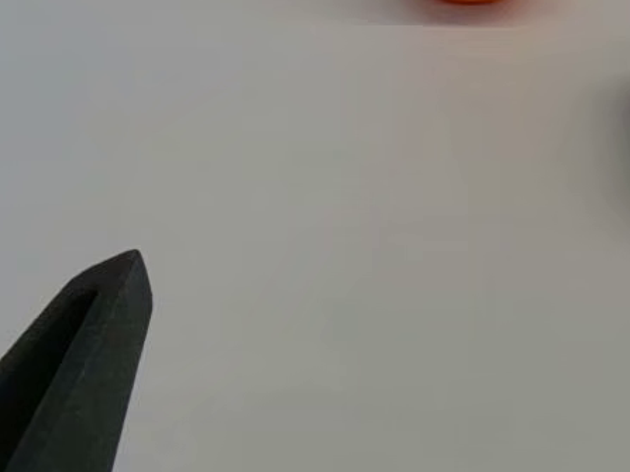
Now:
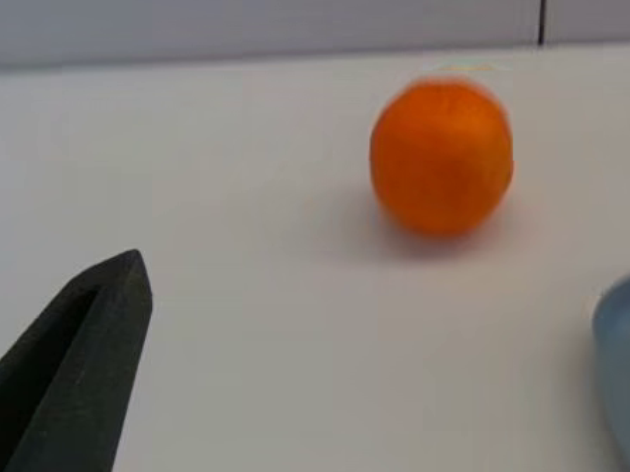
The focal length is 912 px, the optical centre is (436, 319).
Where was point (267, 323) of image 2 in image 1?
[268, 59]
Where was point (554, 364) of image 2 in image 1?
[593, 106]
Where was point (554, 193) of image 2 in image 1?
out of view
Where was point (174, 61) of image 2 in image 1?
out of view
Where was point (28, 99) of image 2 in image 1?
out of view
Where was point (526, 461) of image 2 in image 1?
[559, 178]
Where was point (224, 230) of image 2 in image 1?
out of view
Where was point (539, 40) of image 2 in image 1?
out of view
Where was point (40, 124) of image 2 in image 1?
out of view
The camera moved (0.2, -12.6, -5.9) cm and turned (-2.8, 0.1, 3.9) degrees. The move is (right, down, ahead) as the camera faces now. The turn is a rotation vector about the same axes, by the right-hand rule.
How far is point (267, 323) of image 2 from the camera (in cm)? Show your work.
Match in image 1: (268, 59)
Lens distortion: small
Without the rotation = (268, 59) rotated by (2.8, -0.1, -3.9) degrees = (245, 22)
Shift in y = 22 - 323 = -301 px
Pixels from centre = 22 - 319 = -297 px
Depth = (focal length × move down - pixels from centre × move ahead) / shift = (912 × (-12.6) - (-297) × (-5.9)) / (-301) = (-11491.2 - 1752.3) / (-301) = -13243.5 / (-301) = 44.0 cm
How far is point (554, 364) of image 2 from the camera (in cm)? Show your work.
Match in image 1: (593, 106)
Lens distortion: small
Without the rotation = (593, 106) rotated by (2.8, -0.1, -3.9) degrees = (577, 48)
Shift in y = 48 - 364 = -316 px
Pixels from centre = 48 - 319 = -271 px
Depth = (focal length × move down - pixels from centre × move ahead) / shift = (912 × (-12.6) - (-271) × (-5.9)) / (-316) = (-11491.2 - 1598.9) / (-316) = -13090.1 / (-316) = 41.4 cm
